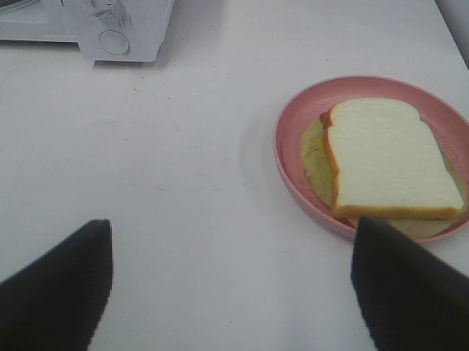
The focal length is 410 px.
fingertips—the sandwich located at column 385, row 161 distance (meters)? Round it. 0.29 meters
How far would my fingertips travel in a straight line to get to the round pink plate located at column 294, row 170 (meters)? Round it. 0.30 meters
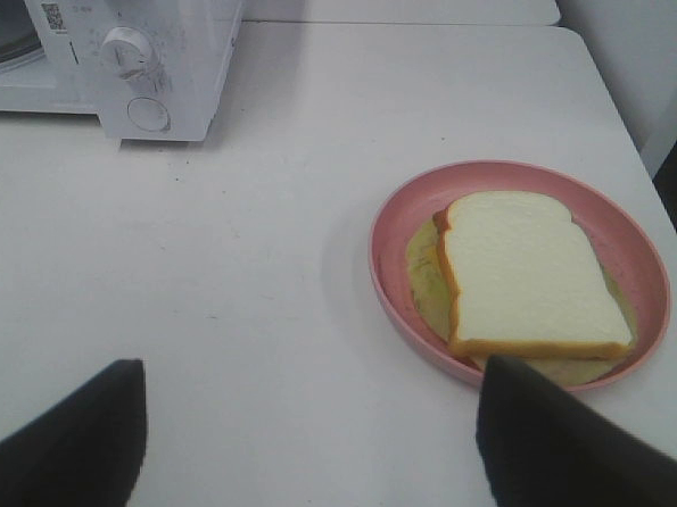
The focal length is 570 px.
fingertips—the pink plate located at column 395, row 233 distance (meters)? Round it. 0.34 meters
